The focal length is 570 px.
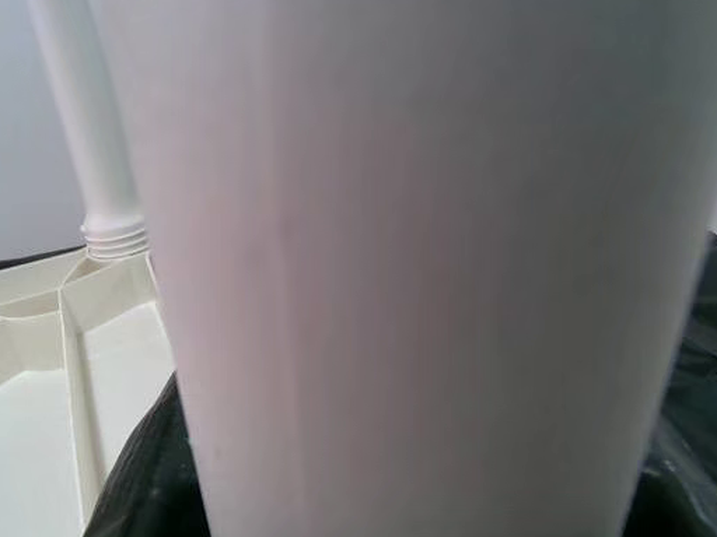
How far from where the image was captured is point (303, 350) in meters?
0.050

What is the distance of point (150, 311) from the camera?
0.856 feet

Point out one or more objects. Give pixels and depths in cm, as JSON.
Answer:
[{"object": "leg", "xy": [422, 267], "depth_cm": 4.6}]

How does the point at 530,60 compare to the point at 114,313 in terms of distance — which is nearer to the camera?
the point at 530,60

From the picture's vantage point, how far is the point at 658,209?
4.9cm

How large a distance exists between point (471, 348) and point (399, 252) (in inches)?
0.44

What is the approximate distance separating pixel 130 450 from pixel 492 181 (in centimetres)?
5.0

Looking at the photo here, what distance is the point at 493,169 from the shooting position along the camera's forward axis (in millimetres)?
44

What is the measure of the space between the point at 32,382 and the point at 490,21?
245mm

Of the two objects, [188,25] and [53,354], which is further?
[53,354]

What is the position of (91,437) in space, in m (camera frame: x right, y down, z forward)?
(-0.092, 0.058, 0.187)

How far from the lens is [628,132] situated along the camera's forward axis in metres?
0.044

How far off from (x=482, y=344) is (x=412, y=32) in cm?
2.6

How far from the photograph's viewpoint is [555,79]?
0.042 metres

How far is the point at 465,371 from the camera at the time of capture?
5.0cm

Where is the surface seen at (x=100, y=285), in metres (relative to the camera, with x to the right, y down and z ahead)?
(-0.128, 0.009, 0.272)

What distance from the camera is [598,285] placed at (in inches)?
1.96

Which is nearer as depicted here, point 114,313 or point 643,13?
point 643,13
